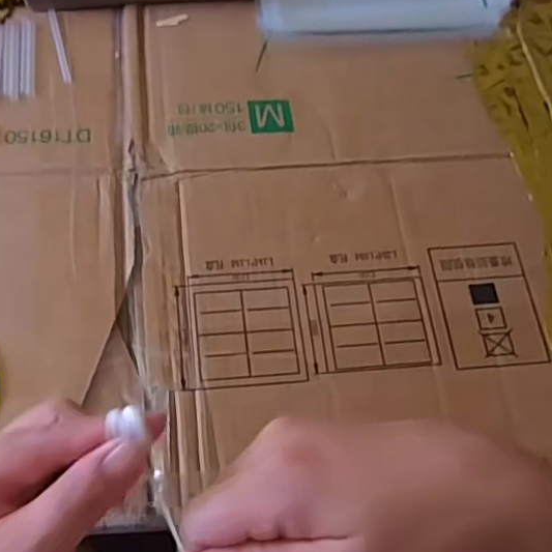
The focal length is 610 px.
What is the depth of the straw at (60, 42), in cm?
49.5
